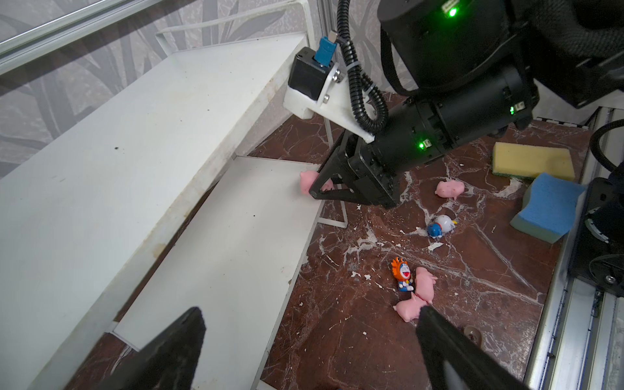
[request] Guess how far point (531, 102) is from the lens. No need to be exact. Reply in plain English.
[reply] The camera depth at point (531, 102) is 15 centimetres.
[request] If you measured straight from point (217, 230) to point (445, 127) with a ruler, what would you get? No need to be exact. Reply in plain English.
[reply] Going straight from point (217, 230) to point (445, 127) covers 30 centimetres.
[request] Distance of point (219, 157) from the lens? No need to be exact. Reply in plain English.
[reply] In this image, the depth of point (219, 157) is roughly 13 centimetres.
[request] Where along the depth axis is point (251, 86), counting from the camera? No need to be exact. Reply in plain English.
[reply] The photo places point (251, 86) at a depth of 17 centimetres.
[request] how far between point (50, 24) and point (251, 86)
No need to be exact. Reply in plain English.
[reply] The straight-line distance between point (50, 24) and point (251, 86) is 44 centimetres.
[request] Looking at this photo, what's the depth of point (217, 230)? No need to be exact. Reply in plain English.
[reply] From where the picture was taken, point (217, 230) is about 32 centimetres away.
[request] If you measured straight from point (219, 157) to point (531, 102) with a ruler, what would you get? No need to be exact. Reply in plain English.
[reply] Measured point to point, point (219, 157) and point (531, 102) are 21 centimetres apart.
[request] the depth at point (385, 192)? No need to be exact. Reply in plain English.
[reply] From the lens, point (385, 192) is about 20 centimetres away.
